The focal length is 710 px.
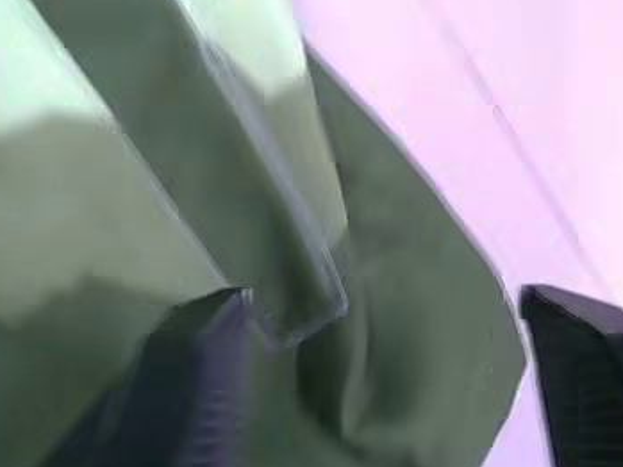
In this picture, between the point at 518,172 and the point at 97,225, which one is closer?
the point at 97,225

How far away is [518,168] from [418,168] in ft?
0.137

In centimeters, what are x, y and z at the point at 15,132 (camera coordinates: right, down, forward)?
(-5.2, -1.8, 12.6)

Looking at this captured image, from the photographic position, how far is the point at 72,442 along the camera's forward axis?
0.068 meters

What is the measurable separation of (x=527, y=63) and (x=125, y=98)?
0.148m

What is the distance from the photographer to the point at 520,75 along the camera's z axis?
231mm

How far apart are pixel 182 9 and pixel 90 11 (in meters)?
0.018

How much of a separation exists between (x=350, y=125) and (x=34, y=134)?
0.236 feet

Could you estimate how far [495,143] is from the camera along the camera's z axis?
0.215 m

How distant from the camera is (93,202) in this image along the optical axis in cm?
12.9

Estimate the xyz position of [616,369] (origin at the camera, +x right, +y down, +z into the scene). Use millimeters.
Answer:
(32, 14, 73)

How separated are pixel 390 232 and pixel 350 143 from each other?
0.076ft

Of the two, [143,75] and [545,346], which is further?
[143,75]

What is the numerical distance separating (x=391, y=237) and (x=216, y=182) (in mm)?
45

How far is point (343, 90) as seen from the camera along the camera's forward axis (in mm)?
172

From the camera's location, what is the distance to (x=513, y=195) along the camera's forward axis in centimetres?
21.2

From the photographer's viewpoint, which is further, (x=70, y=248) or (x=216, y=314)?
(x=70, y=248)

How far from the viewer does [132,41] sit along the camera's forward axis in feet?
0.462

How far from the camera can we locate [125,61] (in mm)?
140

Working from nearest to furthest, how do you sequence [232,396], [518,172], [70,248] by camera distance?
[232,396] → [70,248] → [518,172]

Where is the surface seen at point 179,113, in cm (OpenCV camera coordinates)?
(-2.6, -2.4, 14.0)

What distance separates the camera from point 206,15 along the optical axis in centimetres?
15.0

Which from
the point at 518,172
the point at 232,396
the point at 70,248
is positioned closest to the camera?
the point at 232,396
